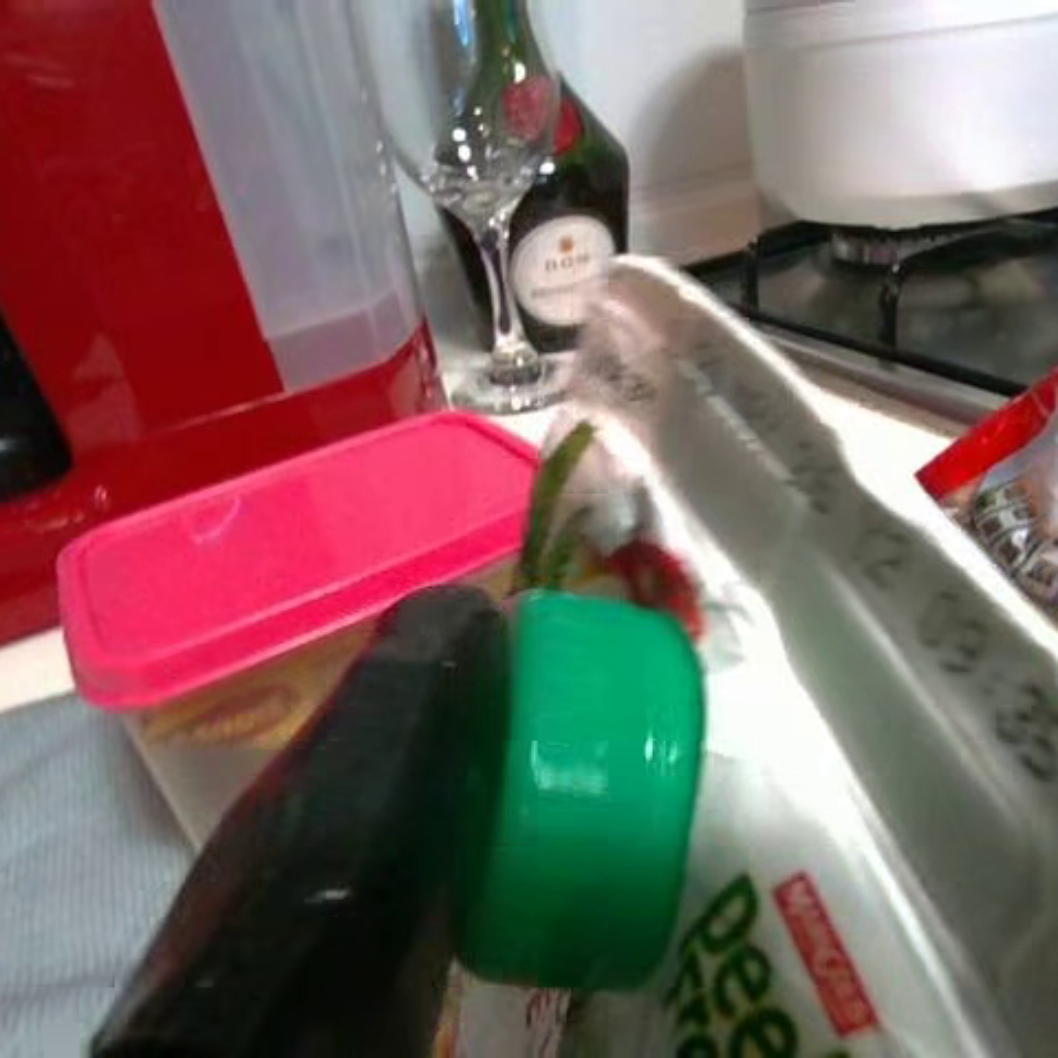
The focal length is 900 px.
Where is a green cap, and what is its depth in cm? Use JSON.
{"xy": [576, 814], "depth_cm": 7.3}
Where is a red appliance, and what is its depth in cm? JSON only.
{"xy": [51, 122], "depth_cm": 24.0}
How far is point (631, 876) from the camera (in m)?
0.073
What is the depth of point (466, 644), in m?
0.079
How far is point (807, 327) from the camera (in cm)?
40.8
